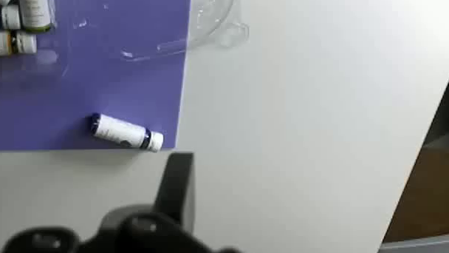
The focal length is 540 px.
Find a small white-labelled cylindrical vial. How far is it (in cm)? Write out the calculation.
Location: (128, 135)
Endpoints: (90, 123), (161, 144)
Apparent span = sqrt((161 - 90)**2 + (144 - 123)**2) = 74 px
Physical span ~ 7.8 cm
Distance = focal length * physical span / apparent span = 540 * 7.8 / 74 = 56.9 cm
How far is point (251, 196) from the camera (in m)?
0.693
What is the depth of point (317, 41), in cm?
59.7
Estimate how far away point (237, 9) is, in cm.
55.2
